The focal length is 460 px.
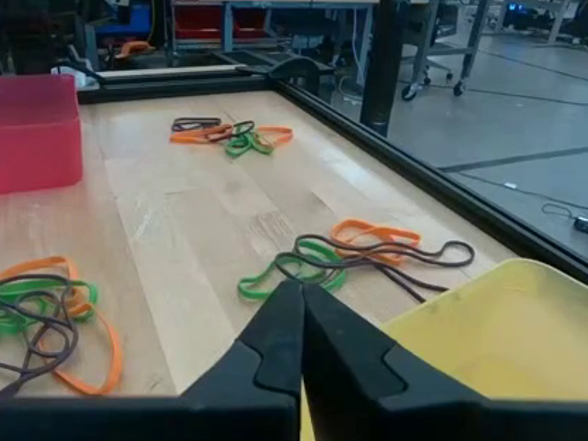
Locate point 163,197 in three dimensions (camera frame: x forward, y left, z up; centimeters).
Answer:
(43.7, 12.7, 2.3)

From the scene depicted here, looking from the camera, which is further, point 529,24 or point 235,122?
point 529,24

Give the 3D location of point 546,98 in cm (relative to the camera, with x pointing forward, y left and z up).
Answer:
(404.7, -212.1, 103.5)

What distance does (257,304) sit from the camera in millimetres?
318

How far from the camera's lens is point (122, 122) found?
607 mm

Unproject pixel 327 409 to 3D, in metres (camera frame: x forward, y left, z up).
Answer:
(0.079, -0.005, -0.032)

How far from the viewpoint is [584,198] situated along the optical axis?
8.355 feet

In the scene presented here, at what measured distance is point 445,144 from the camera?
10.254 ft

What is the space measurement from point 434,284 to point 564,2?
569.8cm

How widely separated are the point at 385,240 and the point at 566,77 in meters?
5.010

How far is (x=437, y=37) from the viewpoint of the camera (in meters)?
4.023

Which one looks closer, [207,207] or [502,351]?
[502,351]

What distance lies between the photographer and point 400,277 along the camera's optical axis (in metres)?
0.359

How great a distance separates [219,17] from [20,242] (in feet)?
13.431

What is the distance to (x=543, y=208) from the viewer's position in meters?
2.419

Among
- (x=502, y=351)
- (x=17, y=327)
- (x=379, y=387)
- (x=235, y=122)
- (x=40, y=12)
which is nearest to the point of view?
(x=379, y=387)

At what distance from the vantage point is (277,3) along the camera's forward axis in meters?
3.836

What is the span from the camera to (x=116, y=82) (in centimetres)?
72.0

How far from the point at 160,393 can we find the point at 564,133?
383.8 centimetres

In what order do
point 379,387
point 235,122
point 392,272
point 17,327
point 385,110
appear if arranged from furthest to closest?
point 385,110 → point 235,122 → point 392,272 → point 17,327 → point 379,387

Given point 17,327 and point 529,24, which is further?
point 529,24

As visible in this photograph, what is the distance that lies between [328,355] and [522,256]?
368 millimetres

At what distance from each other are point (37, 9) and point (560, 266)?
1.700 feet
